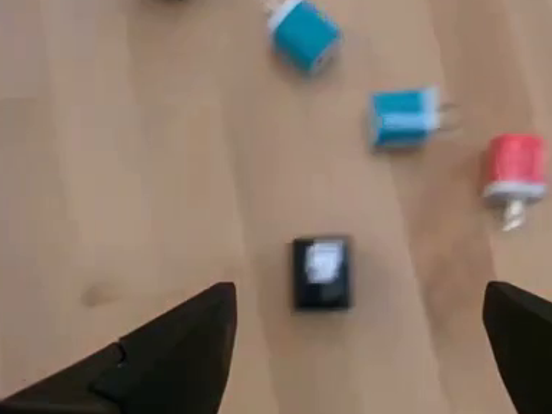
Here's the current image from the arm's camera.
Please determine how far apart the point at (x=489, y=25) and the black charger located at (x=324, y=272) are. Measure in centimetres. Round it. 19 cm
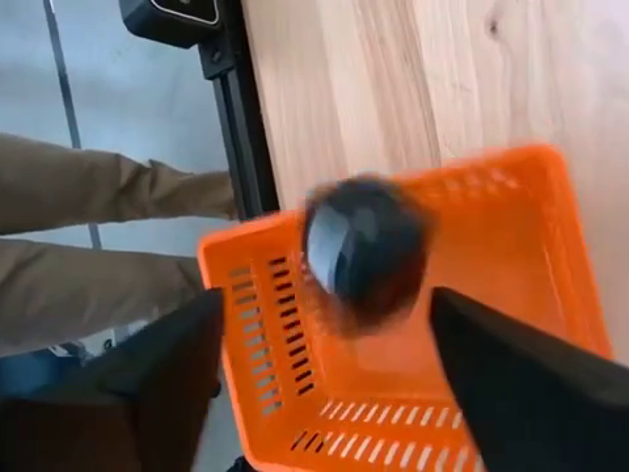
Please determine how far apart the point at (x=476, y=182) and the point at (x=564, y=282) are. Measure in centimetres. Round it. 5 cm
